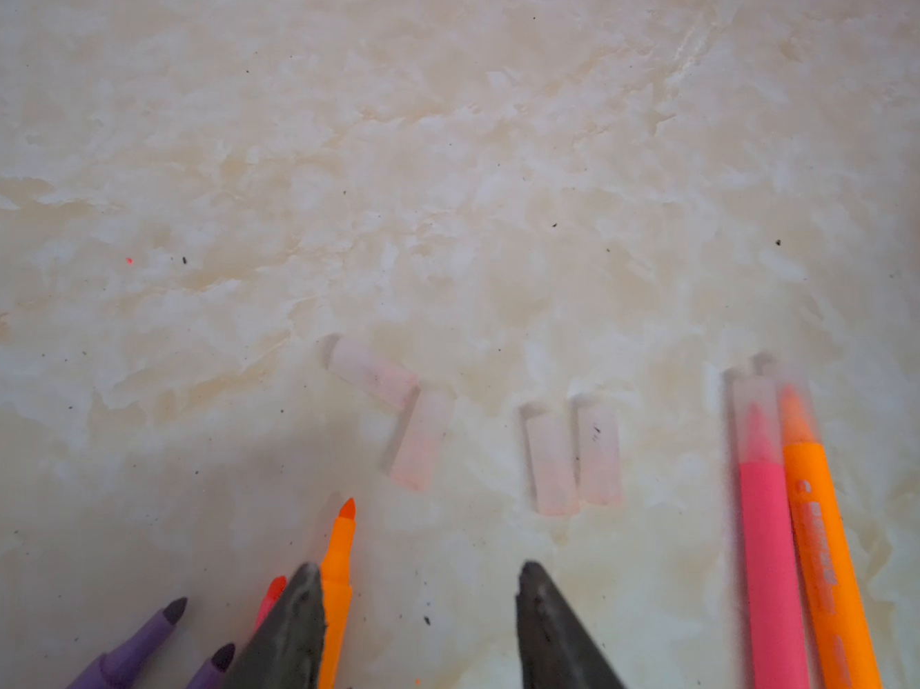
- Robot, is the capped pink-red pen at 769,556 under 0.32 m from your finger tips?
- yes
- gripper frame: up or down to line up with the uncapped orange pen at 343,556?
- You'd move down.
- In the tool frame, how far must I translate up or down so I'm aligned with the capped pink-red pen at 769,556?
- Move 2.6 in down.
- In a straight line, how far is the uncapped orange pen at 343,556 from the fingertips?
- Around 3.0 in, I'd say.
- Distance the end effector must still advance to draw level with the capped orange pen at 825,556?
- About 2.2 in.
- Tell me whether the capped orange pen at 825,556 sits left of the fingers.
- no
